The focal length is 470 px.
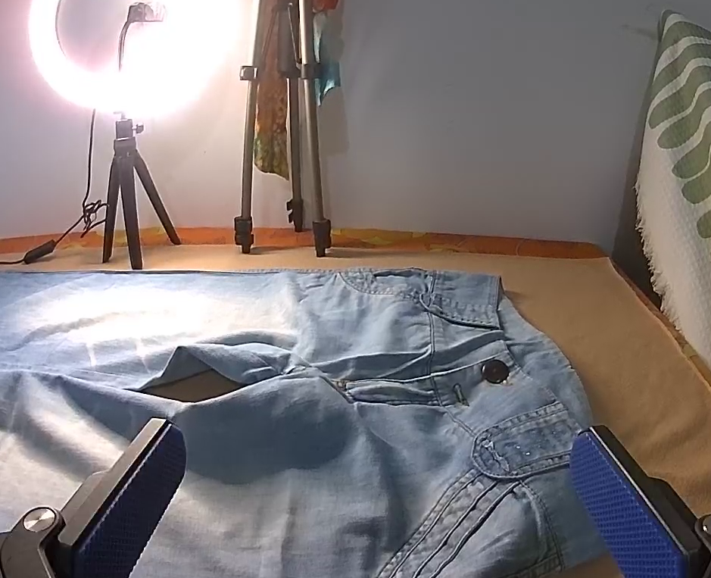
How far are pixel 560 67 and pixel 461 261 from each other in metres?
0.339

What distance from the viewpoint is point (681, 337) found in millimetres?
474

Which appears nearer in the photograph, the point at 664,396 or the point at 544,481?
the point at 544,481

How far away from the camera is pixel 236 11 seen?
1.855 feet

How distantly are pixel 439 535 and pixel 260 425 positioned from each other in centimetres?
15.3

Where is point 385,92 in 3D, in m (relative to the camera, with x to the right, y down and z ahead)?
(0.041, -0.284, 0.633)

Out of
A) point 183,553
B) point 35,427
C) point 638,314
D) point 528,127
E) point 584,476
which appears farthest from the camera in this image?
point 528,127

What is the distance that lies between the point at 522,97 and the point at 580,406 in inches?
19.11

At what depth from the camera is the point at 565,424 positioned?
316mm

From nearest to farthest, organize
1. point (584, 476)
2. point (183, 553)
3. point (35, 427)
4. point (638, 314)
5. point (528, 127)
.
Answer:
point (584, 476)
point (183, 553)
point (35, 427)
point (638, 314)
point (528, 127)

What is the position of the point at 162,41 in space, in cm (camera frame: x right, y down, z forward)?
(-28.1, -35.3, 56.1)

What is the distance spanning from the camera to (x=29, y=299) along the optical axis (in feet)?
1.782

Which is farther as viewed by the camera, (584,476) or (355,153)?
(355,153)

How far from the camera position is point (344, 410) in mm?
344

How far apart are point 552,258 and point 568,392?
1.180 ft

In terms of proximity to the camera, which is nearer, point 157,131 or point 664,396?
point 664,396

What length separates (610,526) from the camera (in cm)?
8.3

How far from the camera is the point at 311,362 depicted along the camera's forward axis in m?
0.411

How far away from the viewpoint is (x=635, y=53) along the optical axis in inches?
22.41

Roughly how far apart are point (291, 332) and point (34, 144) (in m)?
0.580

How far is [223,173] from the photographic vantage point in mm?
697

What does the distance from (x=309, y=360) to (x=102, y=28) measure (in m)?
0.575

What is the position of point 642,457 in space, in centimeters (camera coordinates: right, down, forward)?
(24.4, 14.6, 32.6)
